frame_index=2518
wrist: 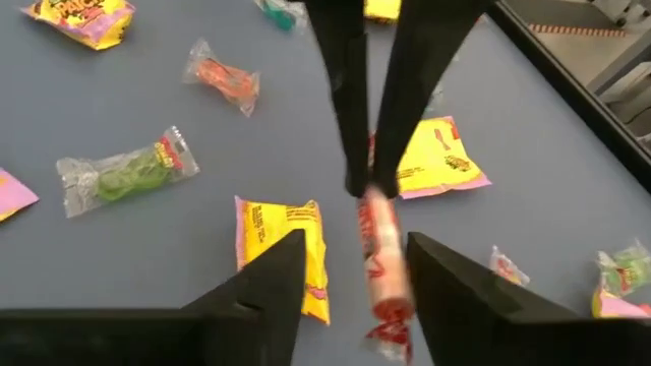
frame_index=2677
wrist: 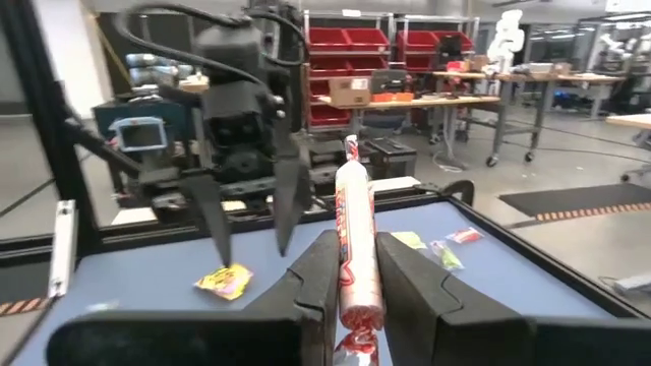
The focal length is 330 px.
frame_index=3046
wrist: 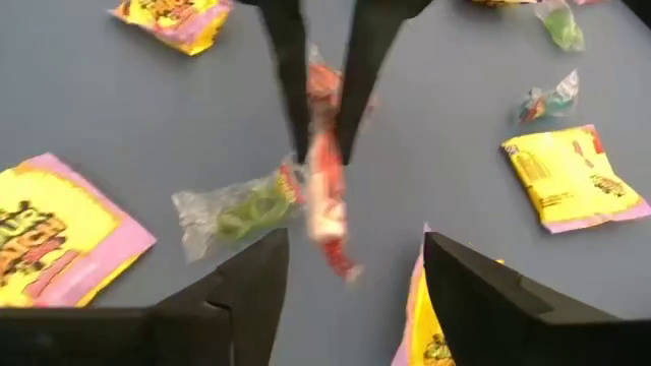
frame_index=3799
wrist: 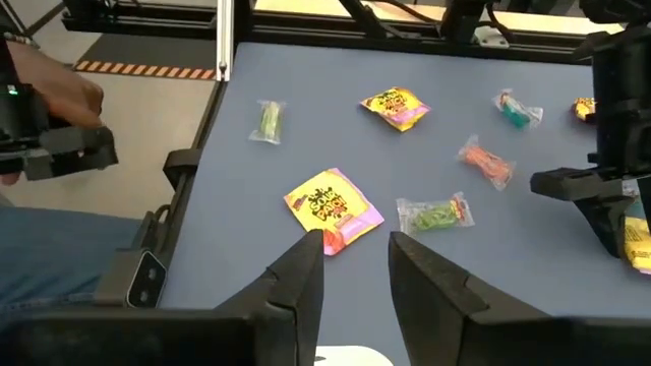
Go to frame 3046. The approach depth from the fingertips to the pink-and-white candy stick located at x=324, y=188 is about 0.006 m.
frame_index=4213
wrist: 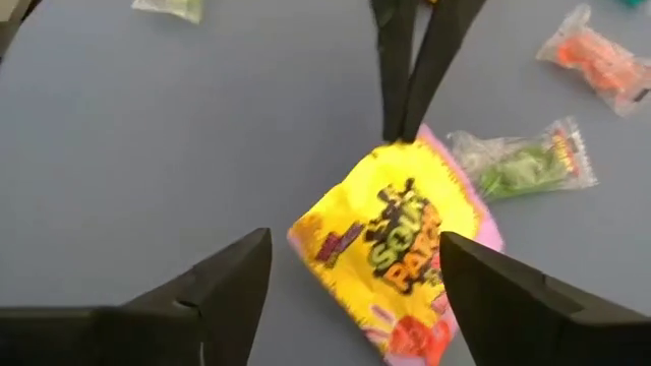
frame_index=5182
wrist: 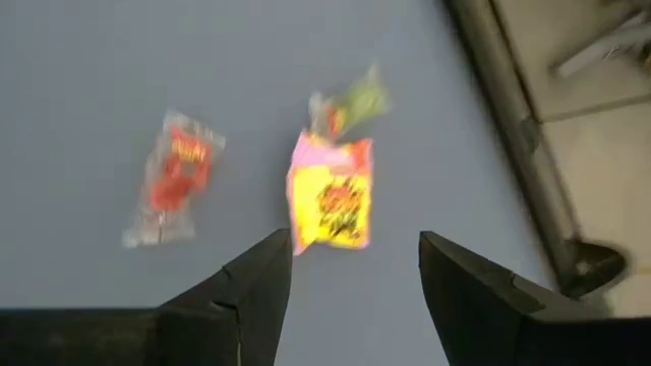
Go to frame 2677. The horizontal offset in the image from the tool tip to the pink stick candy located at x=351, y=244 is 0.004 m to the left.
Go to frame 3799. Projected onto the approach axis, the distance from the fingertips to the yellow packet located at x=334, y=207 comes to 0.212 m.
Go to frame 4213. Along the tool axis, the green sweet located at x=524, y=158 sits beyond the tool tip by 0.067 m.
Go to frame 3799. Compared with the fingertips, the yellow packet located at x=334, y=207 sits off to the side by 0.005 m to the left.
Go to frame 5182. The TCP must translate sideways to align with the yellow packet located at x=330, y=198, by 0.010 m to the left.
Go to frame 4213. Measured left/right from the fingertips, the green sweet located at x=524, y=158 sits 0.090 m to the right.
